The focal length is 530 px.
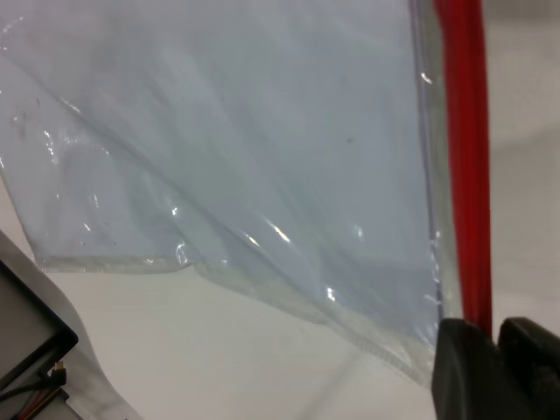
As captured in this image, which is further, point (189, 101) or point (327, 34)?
point (189, 101)

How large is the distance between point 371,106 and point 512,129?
48 millimetres

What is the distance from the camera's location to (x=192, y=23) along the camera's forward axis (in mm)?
199

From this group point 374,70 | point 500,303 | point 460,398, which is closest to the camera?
point 460,398

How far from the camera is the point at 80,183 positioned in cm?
23.6

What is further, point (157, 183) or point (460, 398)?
point (157, 183)

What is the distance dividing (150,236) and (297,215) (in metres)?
0.071

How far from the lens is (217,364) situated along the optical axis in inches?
10.23

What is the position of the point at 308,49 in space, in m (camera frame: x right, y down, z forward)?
(0.011, -0.056, 0.182)

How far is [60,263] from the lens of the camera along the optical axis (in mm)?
265

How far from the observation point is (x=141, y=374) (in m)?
0.278

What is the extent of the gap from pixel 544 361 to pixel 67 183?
205 millimetres

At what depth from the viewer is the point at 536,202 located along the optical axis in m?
0.187

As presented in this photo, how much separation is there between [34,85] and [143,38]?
0.059 metres

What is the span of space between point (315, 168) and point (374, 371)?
0.098 metres

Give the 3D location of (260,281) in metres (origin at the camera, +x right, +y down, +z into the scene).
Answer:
(-0.006, 0.029, 0.228)

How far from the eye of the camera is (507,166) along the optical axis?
186 millimetres

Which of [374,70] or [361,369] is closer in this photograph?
[374,70]

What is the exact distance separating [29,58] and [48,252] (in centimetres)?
9.3

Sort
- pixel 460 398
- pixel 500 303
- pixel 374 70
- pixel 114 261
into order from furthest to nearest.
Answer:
pixel 114 261, pixel 500 303, pixel 374 70, pixel 460 398

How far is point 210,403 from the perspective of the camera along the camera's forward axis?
27.1 centimetres

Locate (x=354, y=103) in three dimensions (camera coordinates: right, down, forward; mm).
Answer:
(27, -38, 181)

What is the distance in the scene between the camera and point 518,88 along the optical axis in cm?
17.5
